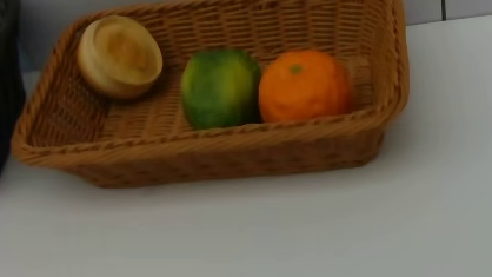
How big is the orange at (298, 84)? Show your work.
Real size ≈ 6.8 cm
Opposite edges: (259, 88), (348, 81)
Size in the image = sqrt((348 - 259)^2 + (88 - 81)^2) = 89 px
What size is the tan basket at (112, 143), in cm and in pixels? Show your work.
Real size ≈ 30.1 cm
Opposite edges: (26, 107), (408, 66)
Size in the image = sqrt((408 - 26)^2 + (107 - 66)^2) = 384 px
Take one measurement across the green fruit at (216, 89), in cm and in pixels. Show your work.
Real size ≈ 5.8 cm
Opposite edges: (181, 89), (257, 89)
Size in the image = 257 - 181 = 76 px
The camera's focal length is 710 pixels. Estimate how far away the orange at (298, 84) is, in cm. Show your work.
Depth = focal length * real size / size in the image = 710 * 6.8 / 89 = 54.2 cm
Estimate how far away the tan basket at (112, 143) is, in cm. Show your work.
Depth = focal length * real size / size in the image = 710 * 30.1 / 384 = 55.7 cm
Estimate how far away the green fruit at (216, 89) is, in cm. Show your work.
Depth = focal length * real size / size in the image = 710 * 5.8 / 76 = 54.2 cm
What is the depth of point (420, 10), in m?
0.668
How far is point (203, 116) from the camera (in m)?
0.543
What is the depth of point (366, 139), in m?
0.521
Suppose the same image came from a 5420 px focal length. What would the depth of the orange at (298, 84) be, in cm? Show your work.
Depth = focal length * real size / size in the image = 5420 * 6.8 / 89 = 414.1 cm
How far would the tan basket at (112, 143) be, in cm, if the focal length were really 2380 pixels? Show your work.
Depth = focal length * real size / size in the image = 2380 * 30.1 / 384 = 186.6 cm
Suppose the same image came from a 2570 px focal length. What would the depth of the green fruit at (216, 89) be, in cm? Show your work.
Depth = focal length * real size / size in the image = 2570 * 5.8 / 76 = 196.1 cm
